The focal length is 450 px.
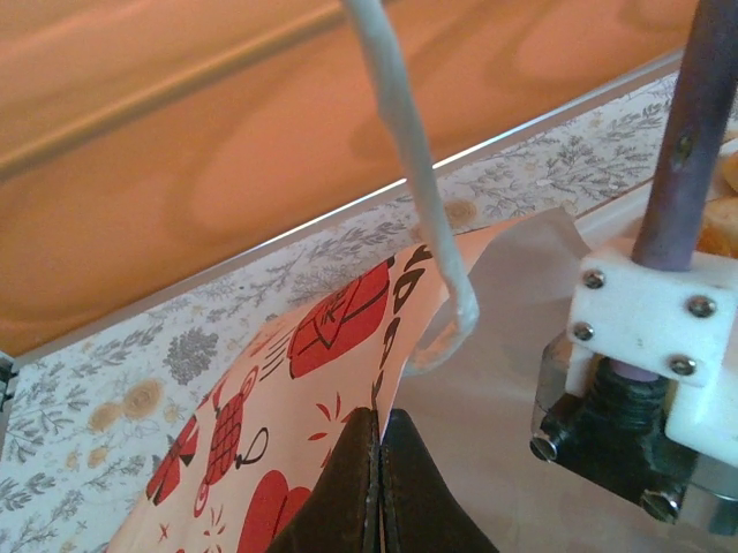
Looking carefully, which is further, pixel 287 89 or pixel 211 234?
pixel 211 234

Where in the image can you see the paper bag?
(288,386)

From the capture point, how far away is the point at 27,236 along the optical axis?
0.442 metres

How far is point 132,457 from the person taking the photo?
38.8cm

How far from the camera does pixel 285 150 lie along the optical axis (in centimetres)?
47.4

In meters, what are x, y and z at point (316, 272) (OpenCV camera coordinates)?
(-0.055, -0.003, 0.465)

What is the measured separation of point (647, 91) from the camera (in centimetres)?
50.1

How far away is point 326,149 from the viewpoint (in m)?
0.489

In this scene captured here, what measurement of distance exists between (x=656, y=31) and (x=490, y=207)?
316 millimetres

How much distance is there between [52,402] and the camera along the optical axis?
0.450 metres

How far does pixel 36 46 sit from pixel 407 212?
0.347 m

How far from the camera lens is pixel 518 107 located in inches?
20.99

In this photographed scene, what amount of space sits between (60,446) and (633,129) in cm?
65.1

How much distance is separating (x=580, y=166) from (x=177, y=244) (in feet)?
1.457

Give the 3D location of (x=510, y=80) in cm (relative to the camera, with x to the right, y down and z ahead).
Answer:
(15.9, -22.1, 50.5)

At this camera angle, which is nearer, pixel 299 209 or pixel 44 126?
pixel 44 126

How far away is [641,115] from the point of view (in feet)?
1.570

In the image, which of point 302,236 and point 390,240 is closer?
point 390,240
